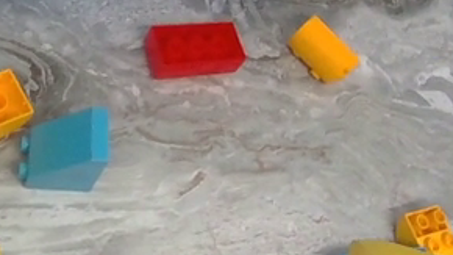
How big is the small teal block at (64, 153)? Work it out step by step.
Physical span ≈ 4.2 cm
Edge pixels: (64, 118), (64, 190)
Span in pixels = 190 - 118 = 72 px
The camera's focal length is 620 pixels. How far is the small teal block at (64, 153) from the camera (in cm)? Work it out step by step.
Distance from the camera = focal length × physical span / span in pixels = 620 × 4.2 / 72 = 36.2 cm
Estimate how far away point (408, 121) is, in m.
0.476
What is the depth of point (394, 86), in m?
0.491
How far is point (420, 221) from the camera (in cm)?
40.6
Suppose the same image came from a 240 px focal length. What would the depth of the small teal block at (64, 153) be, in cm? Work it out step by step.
Distance from the camera = focal length × physical span / span in pixels = 240 × 4.2 / 72 = 14.0 cm
